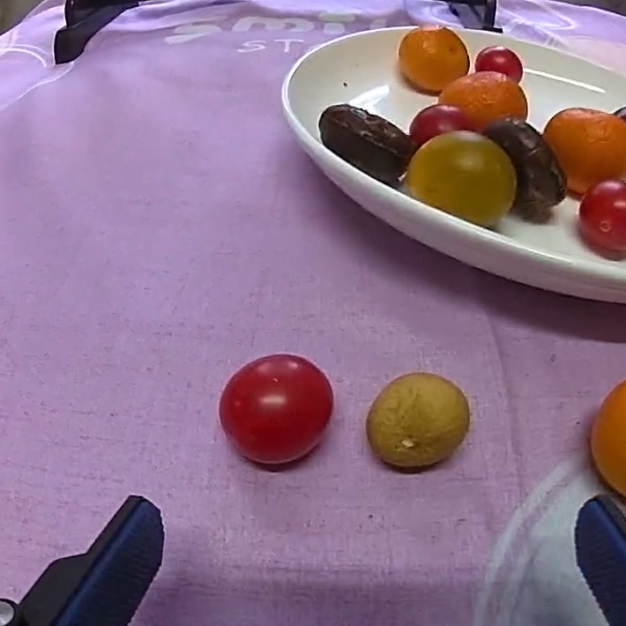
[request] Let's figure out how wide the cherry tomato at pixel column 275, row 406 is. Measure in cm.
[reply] ~3.0cm.
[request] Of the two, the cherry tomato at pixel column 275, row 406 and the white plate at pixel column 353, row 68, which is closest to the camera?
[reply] The cherry tomato.
